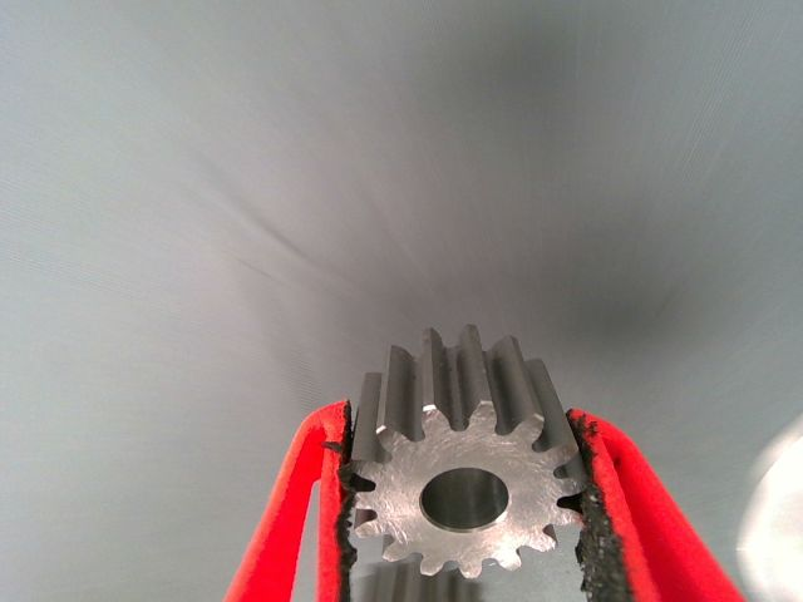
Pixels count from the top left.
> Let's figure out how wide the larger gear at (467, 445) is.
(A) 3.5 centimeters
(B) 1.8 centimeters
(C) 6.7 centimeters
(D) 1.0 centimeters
(A)
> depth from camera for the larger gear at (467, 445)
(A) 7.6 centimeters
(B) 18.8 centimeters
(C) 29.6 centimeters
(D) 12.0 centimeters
(A)
